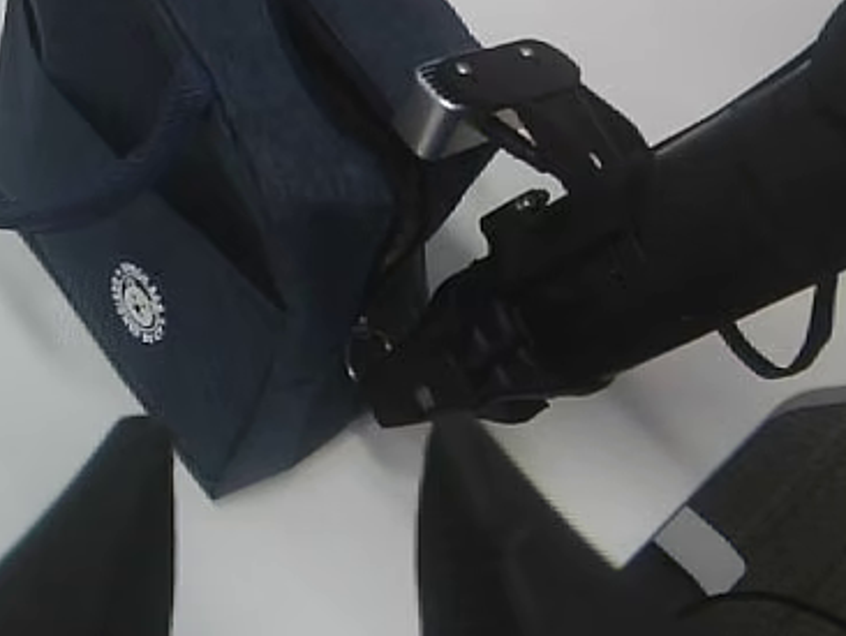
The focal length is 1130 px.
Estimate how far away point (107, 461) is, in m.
0.10
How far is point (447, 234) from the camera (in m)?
0.57
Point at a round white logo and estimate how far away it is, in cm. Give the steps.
Location: (142, 299)
Edges: (125, 263), (152, 344)
Apparent size = sqrt((152 - 125)^2 + (344 - 263)^2) = 85 px
True size ≈ 3.5 cm
Distance = focal length * true size / apparent size = 1130 * 3.5 / 85 = 46.5 cm
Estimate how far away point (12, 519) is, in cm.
46.5
